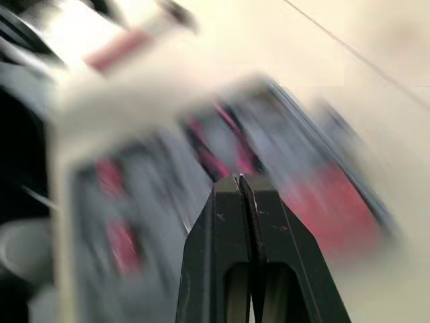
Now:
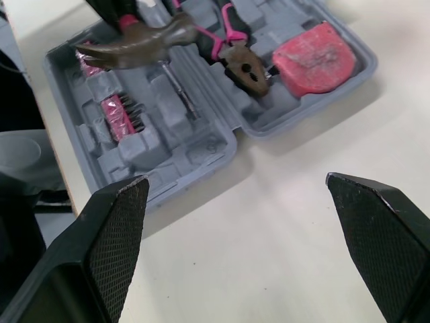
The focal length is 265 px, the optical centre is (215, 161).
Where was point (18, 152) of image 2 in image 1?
[29, 246]
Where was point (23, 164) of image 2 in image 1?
[30, 259]
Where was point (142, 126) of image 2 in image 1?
[145, 258]
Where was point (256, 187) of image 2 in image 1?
out of view
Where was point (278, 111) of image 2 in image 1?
hidden
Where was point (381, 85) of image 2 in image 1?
[402, 244]
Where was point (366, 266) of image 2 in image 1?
on the gripper
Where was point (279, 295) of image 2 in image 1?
out of view
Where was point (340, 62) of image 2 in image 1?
[355, 218]
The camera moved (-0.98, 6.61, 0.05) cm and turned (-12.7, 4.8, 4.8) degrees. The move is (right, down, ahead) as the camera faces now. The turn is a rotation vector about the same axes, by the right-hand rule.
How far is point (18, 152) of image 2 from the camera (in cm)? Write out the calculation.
Same point in image 1: (29, 246)
Lens distortion: small
With the camera's turn undone = (29, 246) rotated by (12.7, -4.8, -4.8) degrees = (10, 204)
Shift in y = 204 − 152 = 52 px
Pixels from centre = 204 − 161 = 43 px
Depth = (focal length × move down − pixels from centre × move ahead) ÷ shift = (265 × 6.61 − 43 × 0.05) ÷ 52 = (1751.65 − 2.15) ÷ 52 = 1749.5 ÷ 52 = 33.6 cm
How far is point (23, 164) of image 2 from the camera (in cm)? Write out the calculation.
Same point in image 1: (30, 259)
Lens distortion: small
With the camera's turn undone = (30, 259) rotated by (12.7, -4.8, -4.8) degrees = (15, 216)
Shift in y = 216 − 164 = 52 px
Pixels from centre = 216 − 161 = 55 px
Depth = (focal length × move down − pixels from centre × move ahead) ÷ shift = (265 × 6.61 − 55 × 0.05) ÷ 52 = (1751.65 − 2.75) ÷ 52 = 1748.9 ÷ 52 = 33.6 cm
